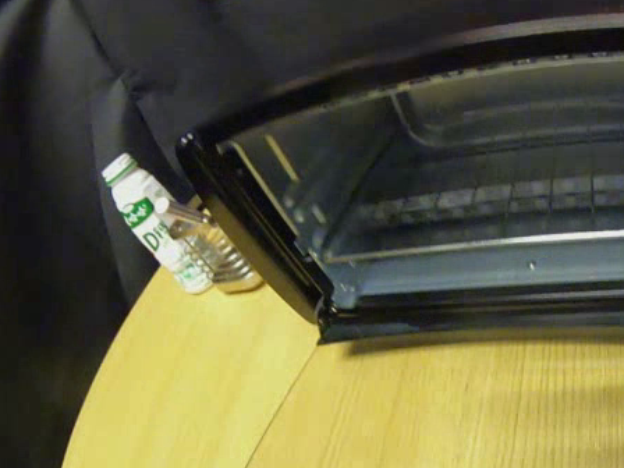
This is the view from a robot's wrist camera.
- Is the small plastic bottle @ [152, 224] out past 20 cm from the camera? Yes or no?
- yes
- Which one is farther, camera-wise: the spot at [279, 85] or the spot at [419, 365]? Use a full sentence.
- From the camera's viewpoint, the farther of the spot at [279, 85] and the spot at [419, 365] is the spot at [419, 365].
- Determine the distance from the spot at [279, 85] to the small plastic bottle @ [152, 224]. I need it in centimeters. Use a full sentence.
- The vector from the spot at [279, 85] to the small plastic bottle @ [152, 224] has a length of 29.2 cm.
